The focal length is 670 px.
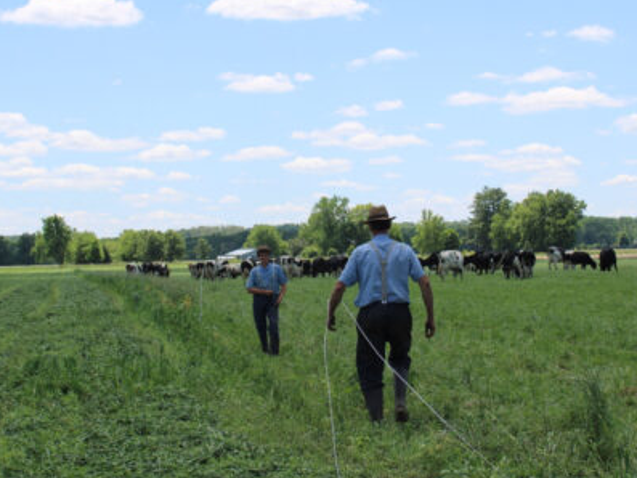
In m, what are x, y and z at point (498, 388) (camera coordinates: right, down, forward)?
(2.42, 2.02, 8.84)

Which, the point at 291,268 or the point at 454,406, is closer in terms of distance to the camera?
the point at 454,406

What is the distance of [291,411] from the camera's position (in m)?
7.95

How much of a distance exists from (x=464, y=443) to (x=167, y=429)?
10.5 feet

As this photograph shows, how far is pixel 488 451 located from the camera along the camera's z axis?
614 centimetres

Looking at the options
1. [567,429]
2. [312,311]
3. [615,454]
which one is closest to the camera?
[615,454]

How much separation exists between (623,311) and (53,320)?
16.6 m

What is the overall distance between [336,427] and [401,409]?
0.75 metres

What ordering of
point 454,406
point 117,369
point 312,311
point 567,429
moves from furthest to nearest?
point 312,311 > point 117,369 > point 454,406 > point 567,429

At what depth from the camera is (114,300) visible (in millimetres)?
29562

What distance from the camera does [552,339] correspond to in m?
13.3

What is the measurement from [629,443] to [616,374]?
4.41 m

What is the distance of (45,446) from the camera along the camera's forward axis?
6.79 metres

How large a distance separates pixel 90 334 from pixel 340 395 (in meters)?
9.55

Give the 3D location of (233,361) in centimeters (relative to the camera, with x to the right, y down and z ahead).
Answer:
(-142, 206, 1124)

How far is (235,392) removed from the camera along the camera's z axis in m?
9.16

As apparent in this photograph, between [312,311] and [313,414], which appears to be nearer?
[313,414]

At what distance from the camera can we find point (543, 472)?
5172 mm

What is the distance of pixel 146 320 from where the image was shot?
2007 cm

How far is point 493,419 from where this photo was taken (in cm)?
723

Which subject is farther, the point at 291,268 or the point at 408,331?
the point at 291,268

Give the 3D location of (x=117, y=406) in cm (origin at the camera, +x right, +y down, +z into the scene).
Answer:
(-254, 214, 857)

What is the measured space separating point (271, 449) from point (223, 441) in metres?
0.51
